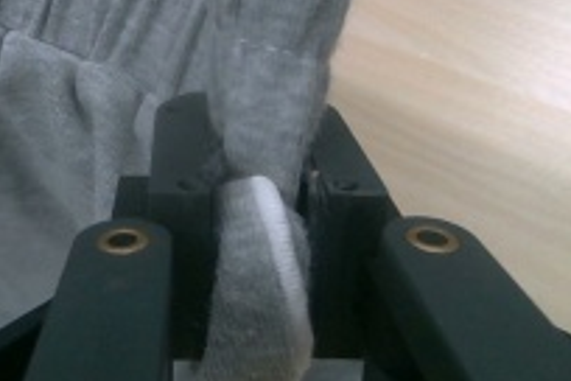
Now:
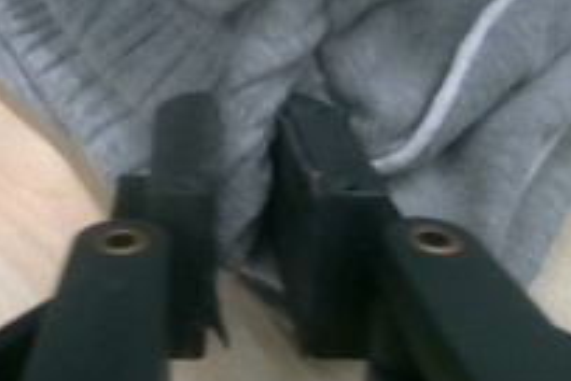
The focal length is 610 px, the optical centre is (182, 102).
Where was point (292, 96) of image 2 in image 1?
moved
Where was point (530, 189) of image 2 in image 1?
out of view
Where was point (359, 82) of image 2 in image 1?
out of view
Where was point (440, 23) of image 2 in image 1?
out of view
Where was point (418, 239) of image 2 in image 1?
on the gripper
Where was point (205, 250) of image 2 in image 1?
on the gripper
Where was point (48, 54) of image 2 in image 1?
out of view
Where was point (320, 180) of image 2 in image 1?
on the gripper
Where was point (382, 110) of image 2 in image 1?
out of view
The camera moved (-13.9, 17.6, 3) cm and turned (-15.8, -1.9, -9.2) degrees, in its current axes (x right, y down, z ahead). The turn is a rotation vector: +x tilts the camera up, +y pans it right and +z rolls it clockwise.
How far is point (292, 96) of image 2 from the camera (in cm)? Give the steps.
Match in image 1: it moved, so can't triangulate
Estimated depth ≈ 9.8 cm
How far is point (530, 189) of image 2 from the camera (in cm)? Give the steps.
Match in image 1: out of view, so can't triangulate
Estimated depth ≈ 10.2 cm
